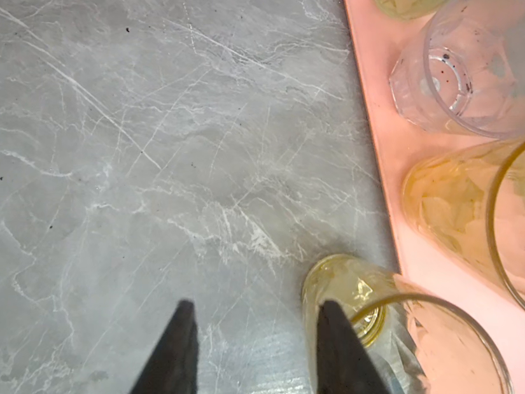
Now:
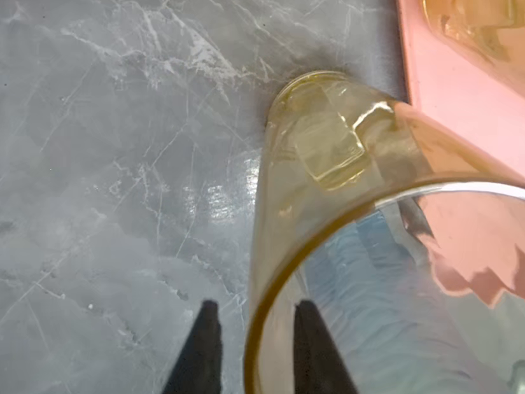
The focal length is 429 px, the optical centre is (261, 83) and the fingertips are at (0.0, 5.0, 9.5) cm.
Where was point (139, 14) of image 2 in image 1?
[219, 210]
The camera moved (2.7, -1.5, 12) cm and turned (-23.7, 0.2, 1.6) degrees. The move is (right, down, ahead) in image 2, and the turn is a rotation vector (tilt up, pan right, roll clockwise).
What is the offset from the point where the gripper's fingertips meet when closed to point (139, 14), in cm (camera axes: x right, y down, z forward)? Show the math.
In image 1: (219, 210)
Lens distortion: small
Corrected for the turn = (219, 210) rotated by (23.7, -0.2, -1.6) degrees = (220, 30)
Disparity in x = 220 - 139 = 81 px
Pixels from centre = 220 - 261 = -41 px
Depth = (focal length * move right - pixels from centre * move ahead) / disparity = (429 * 2.7 - (-41) * 12) / 81 = (1158.3 - (-492)) / 81 = 1650.3 / 81 = 20.4 cm
Right of the camera: about -5.8 cm
Down from the camera: about -3.1 cm
From the fingertips = (right, down, depth) - fingertips = (-5.8, -3.1, 20.4) - (0.0, 5.0, 9.5) = (-5.8, -8.1, 10.9) cm
Between the fingers? no
